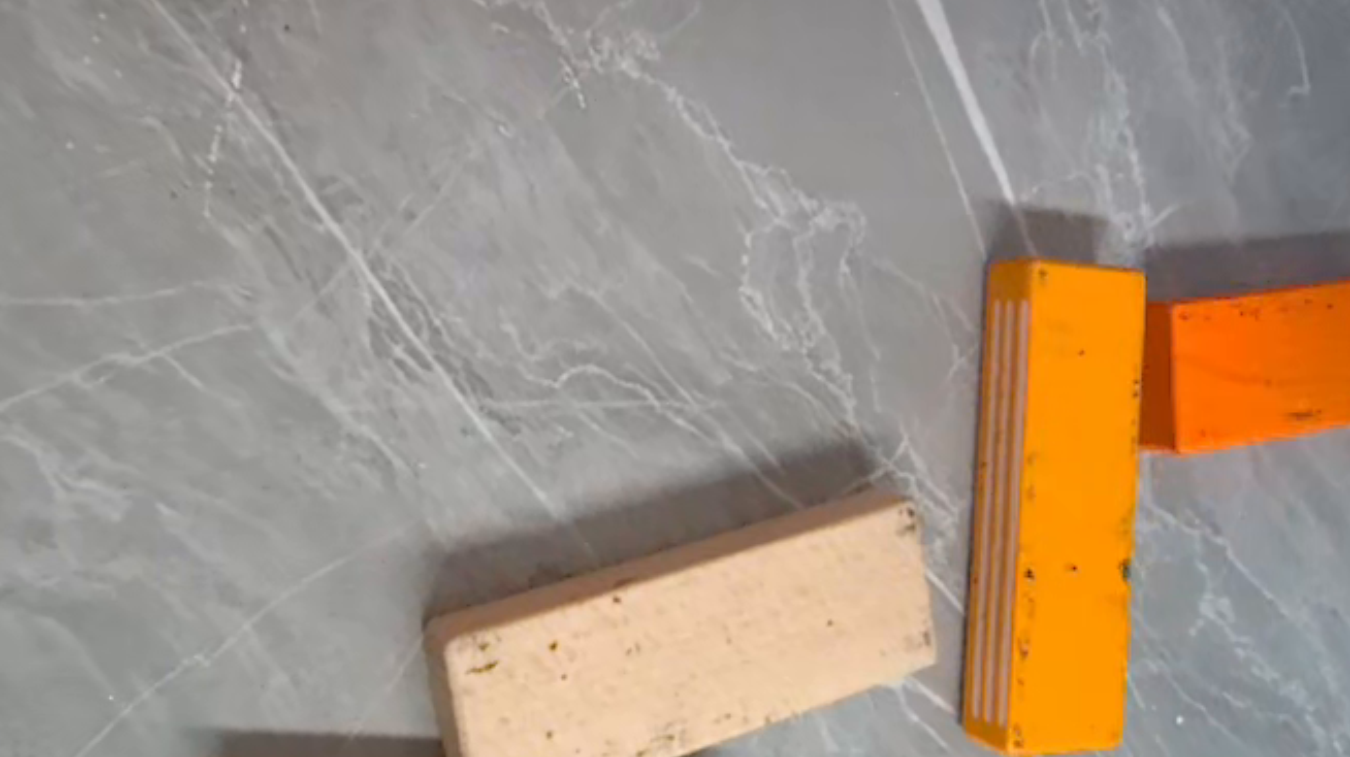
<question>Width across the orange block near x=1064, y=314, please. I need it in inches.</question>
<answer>1.2 inches</answer>
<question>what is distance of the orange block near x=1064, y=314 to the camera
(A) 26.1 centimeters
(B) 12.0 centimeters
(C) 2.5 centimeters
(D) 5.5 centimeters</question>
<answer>(A) 26.1 centimeters</answer>
